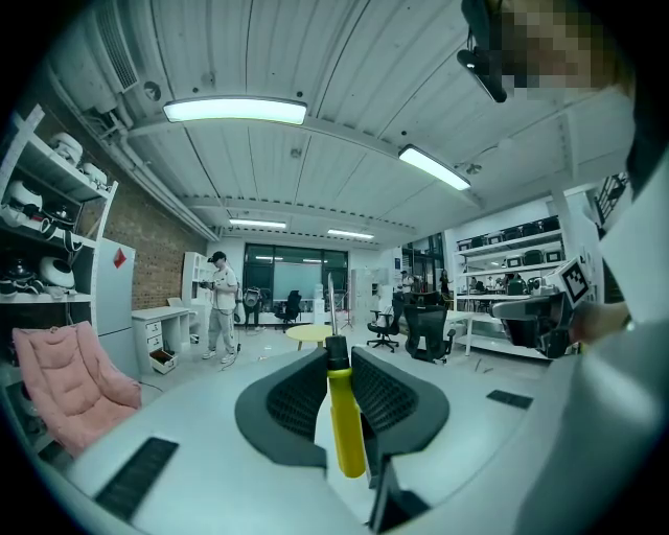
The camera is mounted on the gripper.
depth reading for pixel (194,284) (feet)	10
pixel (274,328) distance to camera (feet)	14
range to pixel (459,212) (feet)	10
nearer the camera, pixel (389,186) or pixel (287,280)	pixel (389,186)
